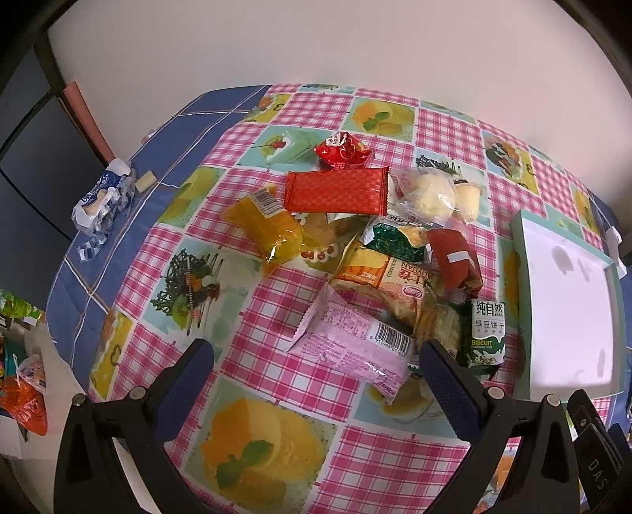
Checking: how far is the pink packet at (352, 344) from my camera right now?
approximately 16.8 cm
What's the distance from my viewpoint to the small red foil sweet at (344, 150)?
approximately 26.3 cm
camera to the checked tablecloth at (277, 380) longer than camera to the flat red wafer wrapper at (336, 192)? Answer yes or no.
no
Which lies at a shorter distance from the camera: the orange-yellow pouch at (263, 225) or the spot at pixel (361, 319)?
the spot at pixel (361, 319)
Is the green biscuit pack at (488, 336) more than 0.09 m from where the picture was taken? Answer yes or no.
yes
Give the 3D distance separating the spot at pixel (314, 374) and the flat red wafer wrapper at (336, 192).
approximately 18.3 cm
